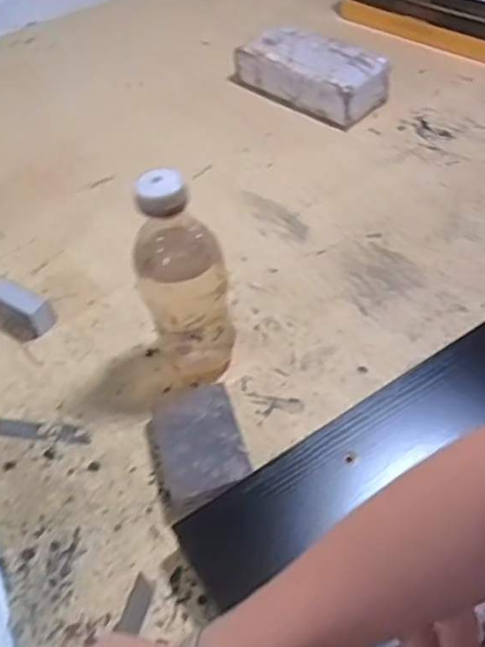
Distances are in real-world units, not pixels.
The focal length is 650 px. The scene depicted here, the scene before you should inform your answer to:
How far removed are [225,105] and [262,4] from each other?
0.417 meters

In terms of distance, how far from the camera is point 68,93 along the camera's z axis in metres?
1.030

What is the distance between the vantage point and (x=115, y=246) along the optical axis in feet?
2.608

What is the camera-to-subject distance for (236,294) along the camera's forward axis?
71.4cm

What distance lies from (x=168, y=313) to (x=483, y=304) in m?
0.334

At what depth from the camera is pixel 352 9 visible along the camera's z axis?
1.125 metres

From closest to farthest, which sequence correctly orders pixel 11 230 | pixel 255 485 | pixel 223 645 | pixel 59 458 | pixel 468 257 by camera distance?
pixel 223 645
pixel 255 485
pixel 59 458
pixel 468 257
pixel 11 230

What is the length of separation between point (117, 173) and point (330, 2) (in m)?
0.604

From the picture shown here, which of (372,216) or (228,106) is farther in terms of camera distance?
(228,106)

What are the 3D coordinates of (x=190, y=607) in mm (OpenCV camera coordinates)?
(-38, 213, 505)

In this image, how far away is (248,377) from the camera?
638 millimetres

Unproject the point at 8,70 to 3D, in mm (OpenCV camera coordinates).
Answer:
(-378, -411, 1086)

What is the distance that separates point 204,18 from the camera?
1.206 meters

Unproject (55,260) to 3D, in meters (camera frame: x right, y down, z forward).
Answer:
(-0.215, -0.074, 0.777)

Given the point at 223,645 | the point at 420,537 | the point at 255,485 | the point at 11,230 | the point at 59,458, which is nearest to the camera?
the point at 420,537

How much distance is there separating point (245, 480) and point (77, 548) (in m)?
0.145

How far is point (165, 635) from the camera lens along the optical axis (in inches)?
19.32

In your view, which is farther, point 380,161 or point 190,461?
point 380,161

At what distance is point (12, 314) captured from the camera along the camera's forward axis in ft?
2.350

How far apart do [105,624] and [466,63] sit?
937 millimetres

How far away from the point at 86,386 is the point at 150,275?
0.541ft

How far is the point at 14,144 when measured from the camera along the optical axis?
0.973 metres

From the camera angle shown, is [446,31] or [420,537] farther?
[446,31]
